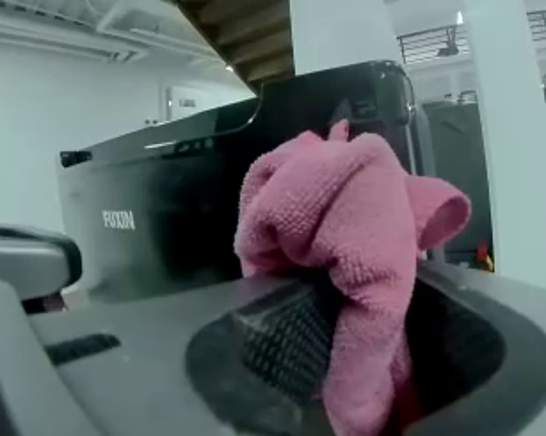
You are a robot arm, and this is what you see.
[request] depth from camera for the spot at pixel x=489, y=29
Reply in plain English.
[reply] Estimated at 20.4 inches.
[request] depth from camera for the spot at pixel x=166, y=57
Reply in plain English.
[reply] Estimated at 133.5 inches.
[request] depth from camera for the spot at pixel x=312, y=29
Reply in plain English.
[reply] Estimated at 47.0 inches.
[request] depth from camera for the spot at pixel x=523, y=175
Reply in plain English.
[reply] Estimated at 24.5 inches.
[request] depth from camera for the spot at pixel x=477, y=257
Reply in plain English.
[reply] Estimated at 43.7 inches.
